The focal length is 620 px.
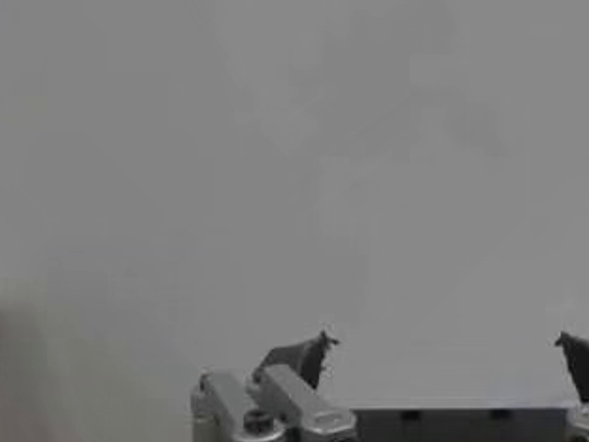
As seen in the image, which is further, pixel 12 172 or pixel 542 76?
pixel 12 172

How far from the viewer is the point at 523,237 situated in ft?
2.135

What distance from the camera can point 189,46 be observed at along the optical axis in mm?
660

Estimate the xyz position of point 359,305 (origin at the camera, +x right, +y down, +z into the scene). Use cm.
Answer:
(7.3, 9.2, 68.5)

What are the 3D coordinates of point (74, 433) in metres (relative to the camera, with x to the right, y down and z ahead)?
(-0.237, 0.234, 0.747)

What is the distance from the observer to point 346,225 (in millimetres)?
671

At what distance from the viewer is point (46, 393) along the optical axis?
0.742m

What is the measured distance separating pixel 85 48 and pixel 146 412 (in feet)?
1.293

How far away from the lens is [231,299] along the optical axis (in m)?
0.699

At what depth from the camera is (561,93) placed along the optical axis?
2.038 feet

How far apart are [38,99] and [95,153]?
77mm

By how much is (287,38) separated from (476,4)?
19.9cm

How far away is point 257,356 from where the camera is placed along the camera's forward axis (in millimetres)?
708

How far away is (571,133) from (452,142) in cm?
13.0

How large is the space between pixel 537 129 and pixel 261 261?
1.079 ft

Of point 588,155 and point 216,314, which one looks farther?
point 216,314

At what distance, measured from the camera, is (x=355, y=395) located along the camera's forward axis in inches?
27.72

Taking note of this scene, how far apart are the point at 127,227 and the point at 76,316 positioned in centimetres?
11.3

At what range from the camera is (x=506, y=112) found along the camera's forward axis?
2.071 ft

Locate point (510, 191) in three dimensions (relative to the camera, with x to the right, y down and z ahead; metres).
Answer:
(0.234, -0.032, 0.645)

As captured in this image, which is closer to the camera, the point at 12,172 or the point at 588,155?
the point at 588,155
